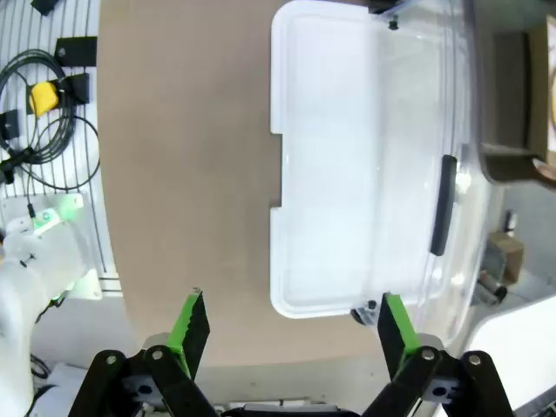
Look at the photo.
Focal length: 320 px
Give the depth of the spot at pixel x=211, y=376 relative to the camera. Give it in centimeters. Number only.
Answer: 156.8
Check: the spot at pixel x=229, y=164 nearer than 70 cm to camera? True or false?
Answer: true
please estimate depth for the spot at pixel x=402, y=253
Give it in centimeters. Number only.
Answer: 48.4
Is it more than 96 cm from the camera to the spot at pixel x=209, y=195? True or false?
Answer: false
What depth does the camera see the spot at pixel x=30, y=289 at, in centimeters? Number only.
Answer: 37.5
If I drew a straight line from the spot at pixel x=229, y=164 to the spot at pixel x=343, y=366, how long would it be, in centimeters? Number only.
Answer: 160.6
